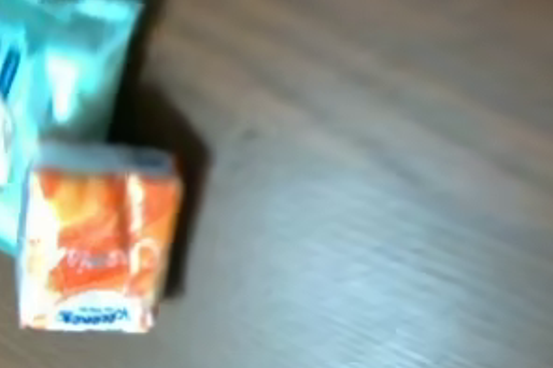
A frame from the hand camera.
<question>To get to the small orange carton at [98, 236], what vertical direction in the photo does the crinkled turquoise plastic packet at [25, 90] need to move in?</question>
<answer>down</answer>
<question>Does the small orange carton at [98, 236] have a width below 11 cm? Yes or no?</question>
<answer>yes</answer>
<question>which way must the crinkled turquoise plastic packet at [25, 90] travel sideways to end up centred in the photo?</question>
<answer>right</answer>
